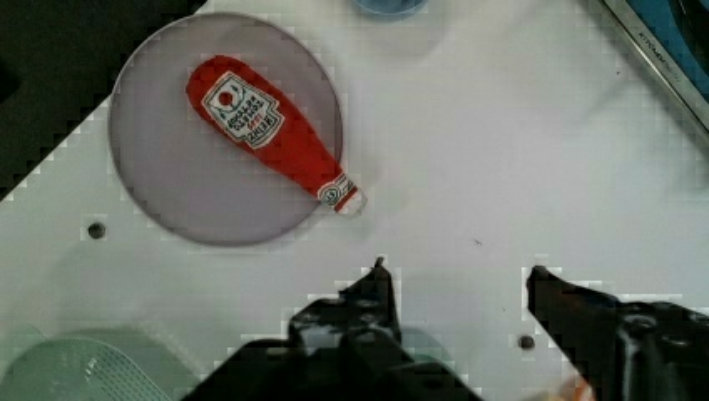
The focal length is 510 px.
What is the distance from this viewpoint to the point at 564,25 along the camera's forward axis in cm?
57.0

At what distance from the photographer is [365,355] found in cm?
10.3

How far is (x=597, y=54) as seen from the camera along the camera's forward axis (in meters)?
0.57

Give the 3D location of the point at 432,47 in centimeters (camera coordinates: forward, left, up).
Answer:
(55.6, -7.6, 15.9)

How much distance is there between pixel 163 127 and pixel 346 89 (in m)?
0.19

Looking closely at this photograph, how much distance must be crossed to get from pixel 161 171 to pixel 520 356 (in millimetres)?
423

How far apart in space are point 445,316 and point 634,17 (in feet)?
1.23

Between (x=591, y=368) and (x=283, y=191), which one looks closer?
(x=591, y=368)

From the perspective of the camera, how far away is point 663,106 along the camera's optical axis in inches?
22.30

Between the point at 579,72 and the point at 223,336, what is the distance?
48.1 cm

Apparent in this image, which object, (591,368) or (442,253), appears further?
(442,253)

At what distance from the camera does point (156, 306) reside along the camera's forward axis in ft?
1.81

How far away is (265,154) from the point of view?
502 millimetres

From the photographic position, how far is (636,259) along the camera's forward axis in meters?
0.56

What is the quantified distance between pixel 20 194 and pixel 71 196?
5.2 centimetres

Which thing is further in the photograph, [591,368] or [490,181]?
[490,181]

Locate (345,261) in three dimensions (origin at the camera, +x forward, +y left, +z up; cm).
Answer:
(55.2, 1.7, -7.1)

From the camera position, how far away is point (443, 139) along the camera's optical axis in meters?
0.56

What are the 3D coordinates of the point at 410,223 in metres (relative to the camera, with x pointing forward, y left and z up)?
(0.552, -0.053, -0.030)

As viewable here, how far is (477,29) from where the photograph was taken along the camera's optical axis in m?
0.56

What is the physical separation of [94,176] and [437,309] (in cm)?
38.7
